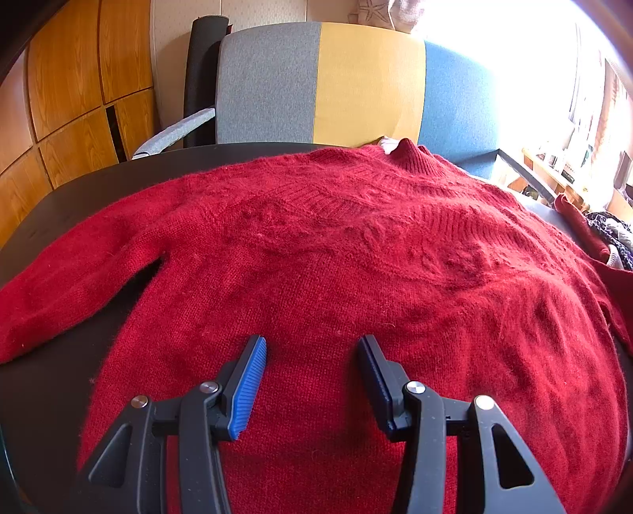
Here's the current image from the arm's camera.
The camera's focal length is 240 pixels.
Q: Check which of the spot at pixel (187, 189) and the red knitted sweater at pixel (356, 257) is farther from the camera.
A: the spot at pixel (187, 189)
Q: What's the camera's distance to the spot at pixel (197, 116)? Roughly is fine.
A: 635mm
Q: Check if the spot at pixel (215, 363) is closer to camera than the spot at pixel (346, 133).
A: yes
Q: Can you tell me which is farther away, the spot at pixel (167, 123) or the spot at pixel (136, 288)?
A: the spot at pixel (167, 123)
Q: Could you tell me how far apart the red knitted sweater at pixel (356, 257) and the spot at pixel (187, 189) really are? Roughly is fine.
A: 178mm
